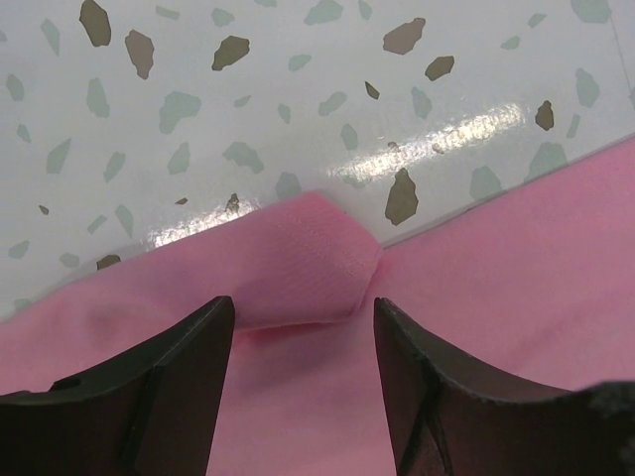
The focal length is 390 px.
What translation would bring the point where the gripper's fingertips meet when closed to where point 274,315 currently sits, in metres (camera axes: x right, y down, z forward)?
(-0.013, 0.007, 0.013)

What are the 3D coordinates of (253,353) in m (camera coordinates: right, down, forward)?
(-0.034, 0.054, 0.184)

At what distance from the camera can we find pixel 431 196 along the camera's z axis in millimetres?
176

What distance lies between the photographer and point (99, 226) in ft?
0.58

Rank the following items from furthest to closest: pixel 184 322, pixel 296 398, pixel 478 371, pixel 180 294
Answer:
pixel 296 398, pixel 180 294, pixel 184 322, pixel 478 371

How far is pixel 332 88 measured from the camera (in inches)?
6.73

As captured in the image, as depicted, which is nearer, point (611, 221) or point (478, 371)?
point (478, 371)

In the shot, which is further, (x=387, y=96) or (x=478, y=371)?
(x=387, y=96)

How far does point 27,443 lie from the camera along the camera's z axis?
0.05m

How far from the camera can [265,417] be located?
18.7 cm

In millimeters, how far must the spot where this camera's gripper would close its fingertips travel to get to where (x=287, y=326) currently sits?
39

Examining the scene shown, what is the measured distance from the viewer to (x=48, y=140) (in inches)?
6.86

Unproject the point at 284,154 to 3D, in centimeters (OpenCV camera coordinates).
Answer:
(-1.8, -3.9, 17.4)

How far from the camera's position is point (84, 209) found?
0.582ft

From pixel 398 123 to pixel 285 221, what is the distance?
6.8cm

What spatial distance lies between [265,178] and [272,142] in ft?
0.06

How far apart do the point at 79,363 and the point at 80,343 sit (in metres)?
0.01

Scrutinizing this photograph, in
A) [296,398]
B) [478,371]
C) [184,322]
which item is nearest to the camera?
[478,371]

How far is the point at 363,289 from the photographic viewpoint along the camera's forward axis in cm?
16.5

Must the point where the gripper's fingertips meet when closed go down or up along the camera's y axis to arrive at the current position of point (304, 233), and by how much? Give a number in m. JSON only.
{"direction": "up", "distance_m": 0.028}

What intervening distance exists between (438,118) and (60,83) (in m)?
0.17

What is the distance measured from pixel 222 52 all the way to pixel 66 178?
0.09m

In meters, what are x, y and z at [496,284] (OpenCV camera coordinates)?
(0.080, 0.020, 0.179)

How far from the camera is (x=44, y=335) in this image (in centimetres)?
17.1

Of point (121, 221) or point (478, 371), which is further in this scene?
point (121, 221)

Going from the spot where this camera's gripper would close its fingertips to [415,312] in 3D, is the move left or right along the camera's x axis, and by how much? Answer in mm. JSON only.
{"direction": "right", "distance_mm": 51}

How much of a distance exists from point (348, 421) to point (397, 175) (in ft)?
0.40
